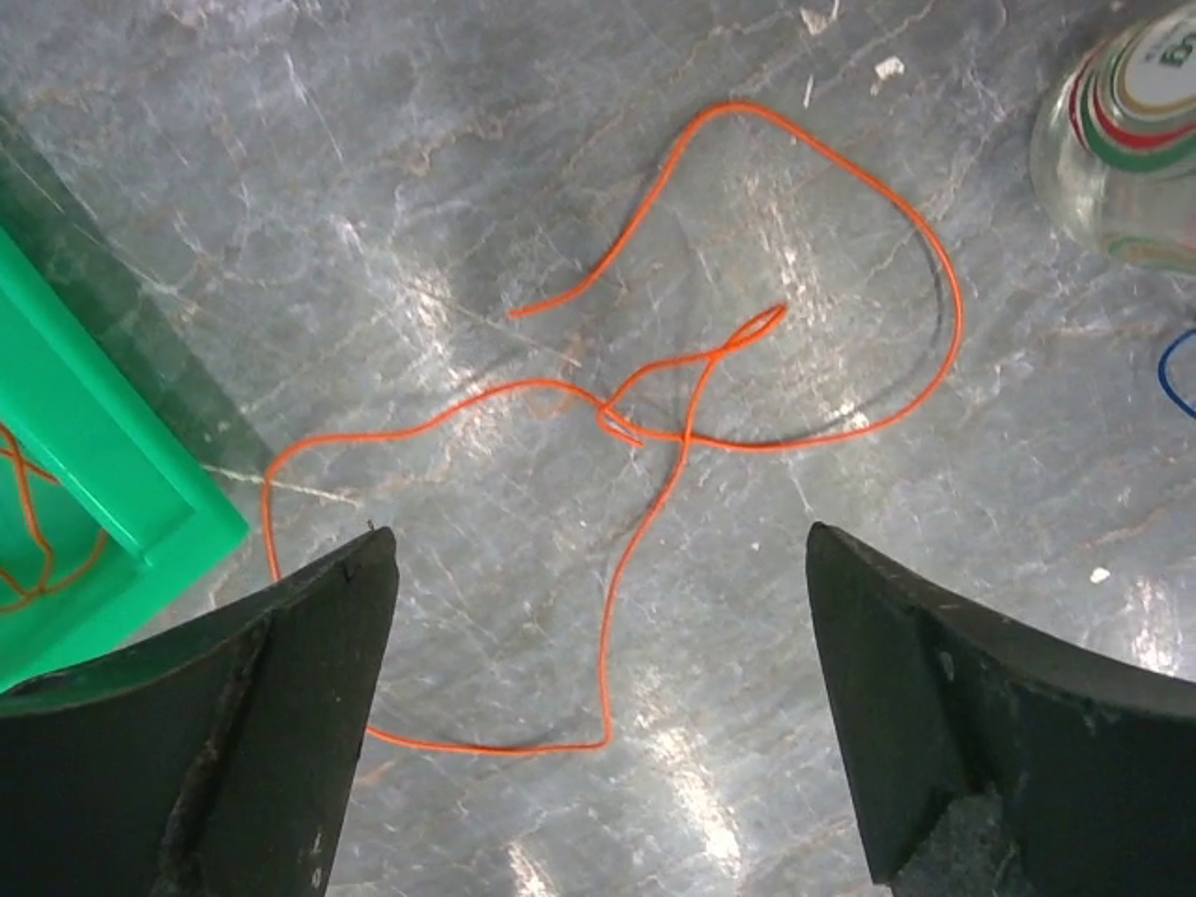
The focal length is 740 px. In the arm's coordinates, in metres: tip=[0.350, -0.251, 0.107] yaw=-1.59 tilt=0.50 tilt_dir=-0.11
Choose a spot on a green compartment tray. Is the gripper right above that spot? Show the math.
Green compartment tray: pixel (131, 484)
Going straight down, the gripper lands at: (586, 403)
Error right in the picture: about -0.126 m
Error up in the picture: about -0.008 m
Picture right, in the arm's axes = (cos(yaw), sin(yaw)) = (cos(-1.59), sin(-1.59)) = (-0.019, -1.000)
Picture up, in the arm's axes = (-sin(yaw), cos(yaw)) = (1.000, -0.019)
Move = error right * picture right + error up * picture up = -0.126 * (-0.019, -1.000) + (-0.008) * (1.000, -0.019) = (-0.006, 0.126) m
Target = tip + move = (0.350, -0.251) + (-0.006, 0.126) = (0.344, -0.125) m
Distance to move = sqrt((-0.006)^2 + 0.126^2) = 0.126 m
Lined up (within 0.02 m)? 0.126 >= 0.02, so no
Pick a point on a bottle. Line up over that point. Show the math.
Bottle: pixel (1114, 129)
Going straight down, the gripper lands at: (586, 403)
Error right in the picture: about 0.124 m
Error up in the picture: about 0.080 m
Picture right, in the arm's axes = (cos(yaw), sin(yaw)) = (cos(-1.59), sin(-1.59)) = (-0.019, -1.000)
Picture up, in the arm's axes = (-sin(yaw), cos(yaw)) = (1.000, -0.019)
Move = error right * picture right + error up * picture up = 0.124 * (-0.019, -1.000) + 0.080 * (1.000, -0.019) = (0.078, -0.126) m
Target = tip + move = (0.350, -0.251) + (0.078, -0.126) = (0.428, -0.377) m
Distance to move = sqrt(0.078^2 + (-0.126)^2) = 0.148 m
Already lined up (within 0.02 m)? 0.148 >= 0.02, so no
